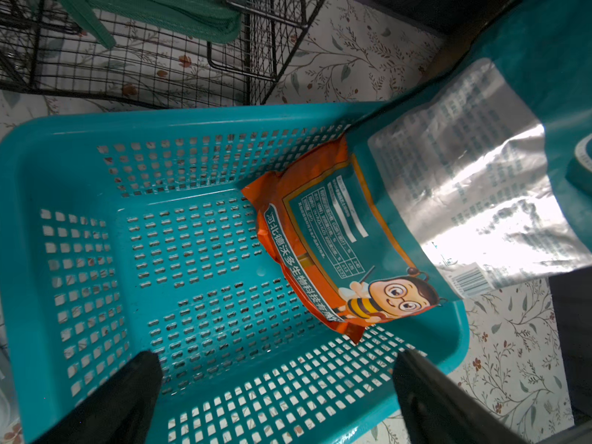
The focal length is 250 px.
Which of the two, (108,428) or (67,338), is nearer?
(108,428)

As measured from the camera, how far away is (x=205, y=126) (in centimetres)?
18.0

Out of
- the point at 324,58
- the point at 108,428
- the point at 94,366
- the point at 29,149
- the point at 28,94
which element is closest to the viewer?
the point at 108,428

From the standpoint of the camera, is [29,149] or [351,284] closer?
[29,149]

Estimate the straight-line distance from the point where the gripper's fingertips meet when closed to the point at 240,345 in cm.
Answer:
19.7

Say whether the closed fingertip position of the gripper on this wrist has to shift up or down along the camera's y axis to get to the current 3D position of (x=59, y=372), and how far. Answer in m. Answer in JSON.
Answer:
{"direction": "down", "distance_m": 0.033}

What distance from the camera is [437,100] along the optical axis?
6.42 inches

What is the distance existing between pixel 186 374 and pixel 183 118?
227 millimetres

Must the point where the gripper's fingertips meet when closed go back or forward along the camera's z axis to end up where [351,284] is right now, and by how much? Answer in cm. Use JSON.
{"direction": "forward", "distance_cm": 12.5}

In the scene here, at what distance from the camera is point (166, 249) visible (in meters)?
0.25

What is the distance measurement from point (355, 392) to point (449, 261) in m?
0.14

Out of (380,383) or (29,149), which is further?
(380,383)

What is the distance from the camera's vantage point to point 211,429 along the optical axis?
0.677ft

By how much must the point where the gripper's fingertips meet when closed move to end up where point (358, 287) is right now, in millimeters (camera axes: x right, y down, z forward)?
(61, 3, 123)

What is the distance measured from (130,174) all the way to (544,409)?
734 millimetres

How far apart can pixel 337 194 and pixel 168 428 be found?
241 millimetres

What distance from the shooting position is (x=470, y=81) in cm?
15.3

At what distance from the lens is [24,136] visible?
5.26 inches

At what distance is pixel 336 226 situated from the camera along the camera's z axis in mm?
204

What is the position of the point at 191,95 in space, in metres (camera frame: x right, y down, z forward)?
(-0.125, -0.142, 0.286)

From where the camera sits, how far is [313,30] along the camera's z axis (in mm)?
383

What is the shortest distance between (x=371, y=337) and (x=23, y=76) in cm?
43.8

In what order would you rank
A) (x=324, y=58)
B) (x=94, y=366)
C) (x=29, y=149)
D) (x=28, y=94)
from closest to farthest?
1. (x=29, y=149)
2. (x=94, y=366)
3. (x=28, y=94)
4. (x=324, y=58)

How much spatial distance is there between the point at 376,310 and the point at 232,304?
0.15m

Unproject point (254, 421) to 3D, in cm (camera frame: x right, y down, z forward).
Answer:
(-3.6, 16.0, 21.1)

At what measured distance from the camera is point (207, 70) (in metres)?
0.30

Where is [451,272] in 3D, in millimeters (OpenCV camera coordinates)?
(108, 33, 185)
